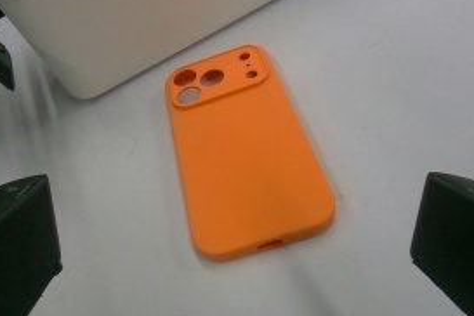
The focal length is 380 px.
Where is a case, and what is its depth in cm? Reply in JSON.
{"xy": [249, 162], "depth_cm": 20.9}
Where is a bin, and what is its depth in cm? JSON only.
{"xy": [127, 30], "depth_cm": 26.1}
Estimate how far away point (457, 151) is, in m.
0.192
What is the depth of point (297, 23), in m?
0.283
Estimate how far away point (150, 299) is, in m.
0.194
